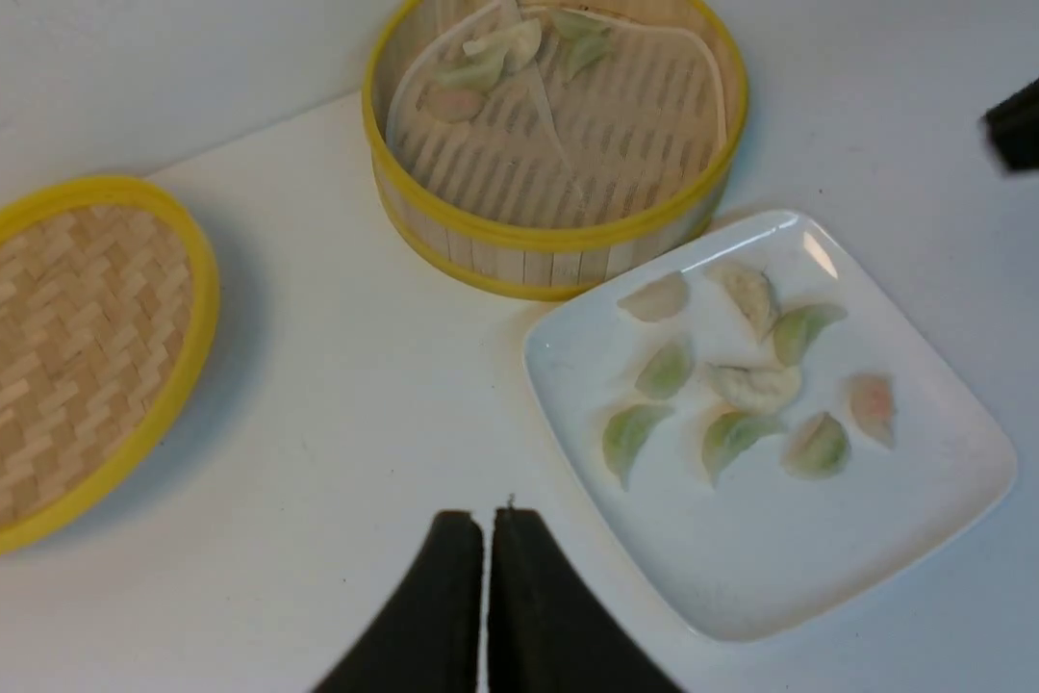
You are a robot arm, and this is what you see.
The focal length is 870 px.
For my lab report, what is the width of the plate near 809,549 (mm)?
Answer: 229 mm
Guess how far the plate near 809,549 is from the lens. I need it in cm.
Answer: 48.6 cm
